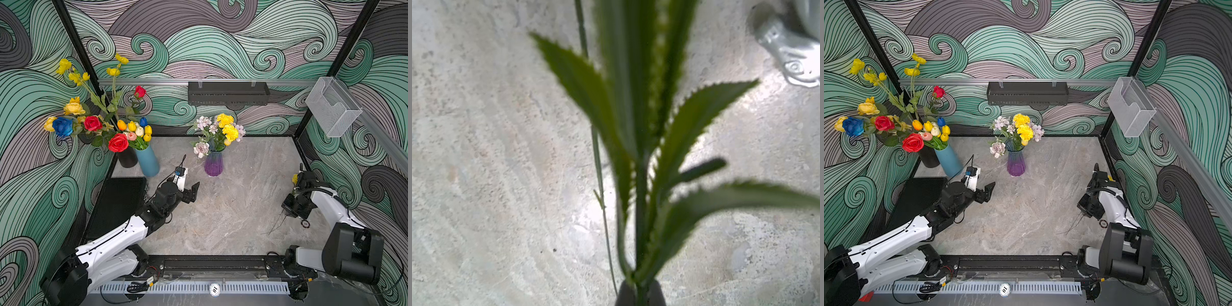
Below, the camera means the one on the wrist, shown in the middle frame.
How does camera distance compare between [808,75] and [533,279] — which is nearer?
[808,75]

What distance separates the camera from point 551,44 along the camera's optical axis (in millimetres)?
115

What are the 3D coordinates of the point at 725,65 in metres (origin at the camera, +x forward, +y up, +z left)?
(0.110, 0.031, -0.043)

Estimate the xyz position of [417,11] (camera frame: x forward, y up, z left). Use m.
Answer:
(0.120, 0.053, 0.078)

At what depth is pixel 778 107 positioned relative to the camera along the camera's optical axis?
4.53 inches

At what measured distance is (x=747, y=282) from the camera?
6.57 inches

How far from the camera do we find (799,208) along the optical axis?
0.451 ft

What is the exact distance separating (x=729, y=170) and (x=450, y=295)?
0.20 m

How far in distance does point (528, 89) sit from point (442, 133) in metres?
0.05

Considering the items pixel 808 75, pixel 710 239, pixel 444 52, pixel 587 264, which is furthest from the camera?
pixel 587 264

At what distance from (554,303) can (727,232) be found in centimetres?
11.9

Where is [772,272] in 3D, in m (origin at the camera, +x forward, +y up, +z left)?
(0.160, -0.060, -0.085)

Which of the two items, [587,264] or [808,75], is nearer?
[808,75]

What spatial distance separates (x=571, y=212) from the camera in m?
0.16

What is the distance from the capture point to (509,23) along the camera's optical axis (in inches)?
4.58

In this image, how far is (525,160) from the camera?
0.15 metres

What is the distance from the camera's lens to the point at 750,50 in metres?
0.11

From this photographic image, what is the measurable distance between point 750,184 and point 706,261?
0.05 meters

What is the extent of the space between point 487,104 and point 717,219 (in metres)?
0.12

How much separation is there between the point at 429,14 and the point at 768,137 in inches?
5.74

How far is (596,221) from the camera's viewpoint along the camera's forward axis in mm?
162

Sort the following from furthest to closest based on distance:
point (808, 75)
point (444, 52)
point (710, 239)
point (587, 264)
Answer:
point (587, 264) > point (710, 239) > point (444, 52) > point (808, 75)

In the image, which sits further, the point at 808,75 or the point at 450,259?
the point at 450,259
